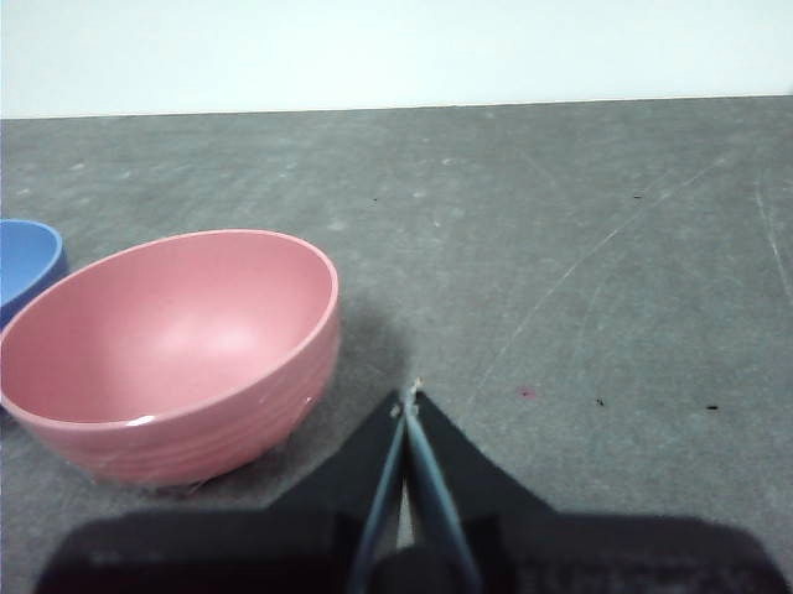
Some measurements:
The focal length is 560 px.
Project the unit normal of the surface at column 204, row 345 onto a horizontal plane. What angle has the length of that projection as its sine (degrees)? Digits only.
39
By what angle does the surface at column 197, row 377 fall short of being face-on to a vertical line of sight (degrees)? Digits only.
19
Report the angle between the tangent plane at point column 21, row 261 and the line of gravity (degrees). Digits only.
24
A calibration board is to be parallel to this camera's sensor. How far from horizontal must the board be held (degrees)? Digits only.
56
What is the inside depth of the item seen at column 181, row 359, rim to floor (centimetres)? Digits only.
7.1
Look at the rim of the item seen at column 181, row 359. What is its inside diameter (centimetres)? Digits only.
14.7
